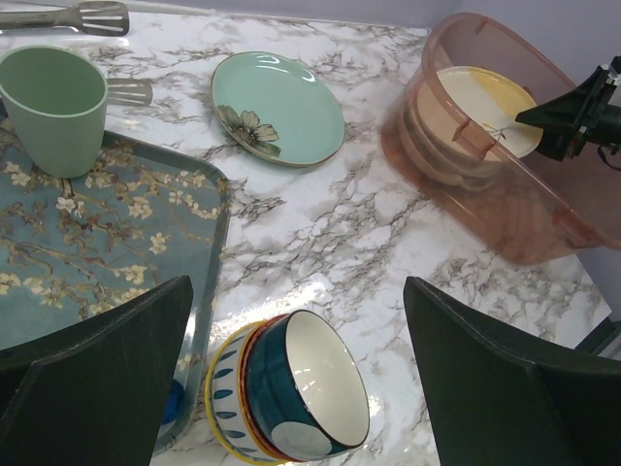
(1) Would it be wrong to say the mug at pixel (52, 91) is in the left half of the picture?
Solution: No
(2) From the wrist camera's view, which side of the mug faces toward the gripper: left or right?
Solution: Right
